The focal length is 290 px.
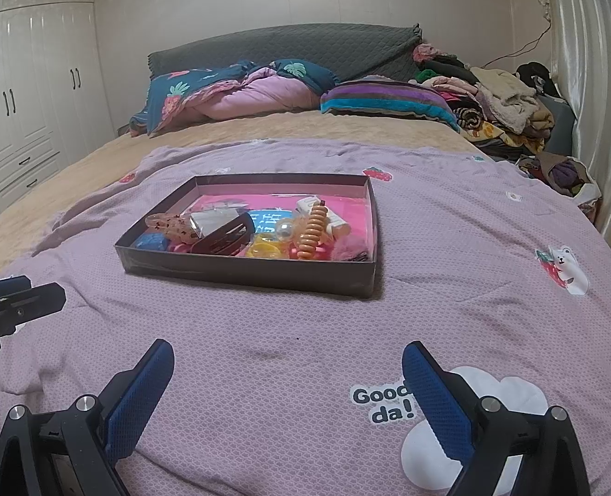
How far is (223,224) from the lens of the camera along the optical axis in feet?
1.082

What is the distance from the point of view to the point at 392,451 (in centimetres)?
14.6

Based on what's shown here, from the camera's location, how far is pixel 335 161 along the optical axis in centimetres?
57.4

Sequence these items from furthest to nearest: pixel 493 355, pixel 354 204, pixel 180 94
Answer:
pixel 180 94
pixel 354 204
pixel 493 355

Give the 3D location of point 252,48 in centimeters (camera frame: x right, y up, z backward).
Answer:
(-37.0, 153.2, -174.5)

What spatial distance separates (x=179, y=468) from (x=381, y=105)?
130.1cm

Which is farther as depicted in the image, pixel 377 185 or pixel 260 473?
pixel 377 185

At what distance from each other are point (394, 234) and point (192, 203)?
334mm

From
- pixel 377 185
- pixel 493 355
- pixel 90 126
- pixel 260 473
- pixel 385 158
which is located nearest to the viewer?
pixel 260 473

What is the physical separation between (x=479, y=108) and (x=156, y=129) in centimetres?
180.5

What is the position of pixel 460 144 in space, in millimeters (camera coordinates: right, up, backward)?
(512, 346, -788)

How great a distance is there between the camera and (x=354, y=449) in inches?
5.89

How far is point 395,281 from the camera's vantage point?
274mm

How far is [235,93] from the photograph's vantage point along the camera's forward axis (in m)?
1.219

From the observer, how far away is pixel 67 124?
1.675 metres

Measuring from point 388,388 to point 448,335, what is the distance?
0.075 m

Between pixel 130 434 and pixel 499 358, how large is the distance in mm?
261

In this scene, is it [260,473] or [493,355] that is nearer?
[260,473]

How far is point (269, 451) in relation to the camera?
0.150 meters

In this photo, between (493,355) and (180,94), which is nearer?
(493,355)

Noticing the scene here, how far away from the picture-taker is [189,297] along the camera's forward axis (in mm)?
269

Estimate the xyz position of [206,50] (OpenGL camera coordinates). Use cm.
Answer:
(-75.6, 159.8, -176.4)

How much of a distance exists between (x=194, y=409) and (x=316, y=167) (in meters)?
0.481
